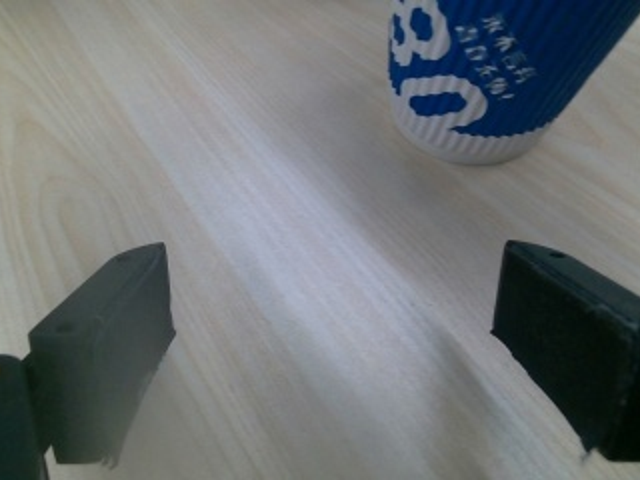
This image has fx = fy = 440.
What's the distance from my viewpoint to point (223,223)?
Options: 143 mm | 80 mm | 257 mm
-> 143 mm
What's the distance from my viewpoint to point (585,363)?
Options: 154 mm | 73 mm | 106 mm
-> 73 mm
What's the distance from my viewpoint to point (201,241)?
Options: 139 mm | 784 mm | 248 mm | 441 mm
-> 139 mm
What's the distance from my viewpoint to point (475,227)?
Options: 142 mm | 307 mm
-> 142 mm
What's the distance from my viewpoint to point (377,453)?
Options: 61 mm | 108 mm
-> 108 mm
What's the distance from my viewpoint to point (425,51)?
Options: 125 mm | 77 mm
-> 125 mm
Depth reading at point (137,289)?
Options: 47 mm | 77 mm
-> 77 mm
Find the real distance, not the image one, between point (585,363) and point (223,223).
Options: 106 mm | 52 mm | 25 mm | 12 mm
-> 106 mm
